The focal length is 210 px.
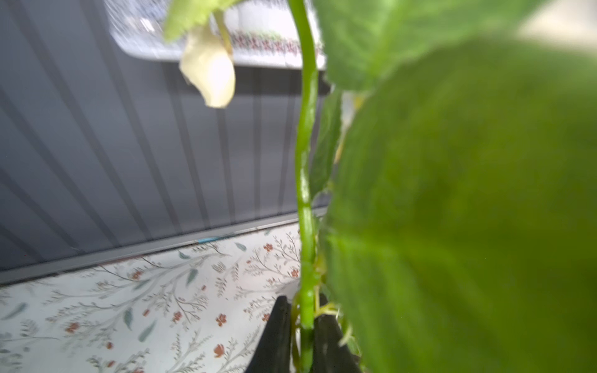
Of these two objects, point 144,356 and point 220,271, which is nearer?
point 144,356

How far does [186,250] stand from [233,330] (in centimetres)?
17.4

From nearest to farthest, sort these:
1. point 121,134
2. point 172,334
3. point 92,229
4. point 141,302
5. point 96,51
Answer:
point 96,51 < point 121,134 < point 172,334 < point 141,302 < point 92,229

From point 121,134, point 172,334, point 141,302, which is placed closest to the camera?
point 121,134

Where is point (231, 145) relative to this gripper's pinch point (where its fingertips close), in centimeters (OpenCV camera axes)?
(-11.4, -11.7, 26.6)

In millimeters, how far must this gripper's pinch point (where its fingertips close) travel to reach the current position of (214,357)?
314

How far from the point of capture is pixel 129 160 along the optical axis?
12.71 inches

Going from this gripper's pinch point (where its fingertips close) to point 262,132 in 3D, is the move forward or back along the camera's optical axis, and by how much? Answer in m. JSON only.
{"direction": "forward", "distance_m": 0.269}

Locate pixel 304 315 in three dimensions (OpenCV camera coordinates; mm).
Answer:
(2, 46, 80)

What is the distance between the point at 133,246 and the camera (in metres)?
0.41

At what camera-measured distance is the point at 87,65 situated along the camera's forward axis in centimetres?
24.0

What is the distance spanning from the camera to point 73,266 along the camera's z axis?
0.38 metres

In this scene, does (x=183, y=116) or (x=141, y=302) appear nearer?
(x=183, y=116)

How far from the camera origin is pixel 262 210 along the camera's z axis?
0.50 metres

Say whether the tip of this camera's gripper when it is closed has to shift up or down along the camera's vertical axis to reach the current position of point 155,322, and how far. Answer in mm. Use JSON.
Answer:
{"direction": "down", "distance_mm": 153}

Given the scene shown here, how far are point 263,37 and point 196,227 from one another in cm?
40.4

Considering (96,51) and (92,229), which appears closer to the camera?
(96,51)

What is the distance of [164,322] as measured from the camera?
334 millimetres

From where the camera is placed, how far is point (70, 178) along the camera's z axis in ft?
1.02

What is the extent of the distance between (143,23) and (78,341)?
416 millimetres

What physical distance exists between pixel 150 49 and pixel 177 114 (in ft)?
0.55

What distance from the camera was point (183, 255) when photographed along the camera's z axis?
411mm

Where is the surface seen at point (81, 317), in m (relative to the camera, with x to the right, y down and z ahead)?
(-0.337, 0.192, 0.324)

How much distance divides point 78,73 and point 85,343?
34.9 centimetres

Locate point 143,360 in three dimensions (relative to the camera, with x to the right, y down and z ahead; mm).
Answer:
(-222, 235, 300)

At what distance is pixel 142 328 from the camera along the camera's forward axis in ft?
1.07
